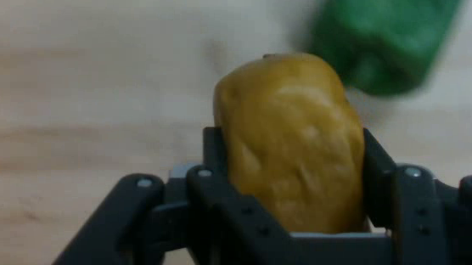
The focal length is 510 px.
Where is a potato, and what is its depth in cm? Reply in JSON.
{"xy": [293, 140], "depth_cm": 15.2}
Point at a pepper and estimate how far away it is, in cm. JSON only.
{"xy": [391, 9], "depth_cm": 25.1}
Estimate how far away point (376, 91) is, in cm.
28.6
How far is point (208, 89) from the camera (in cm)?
30.7
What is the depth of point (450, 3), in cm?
25.6
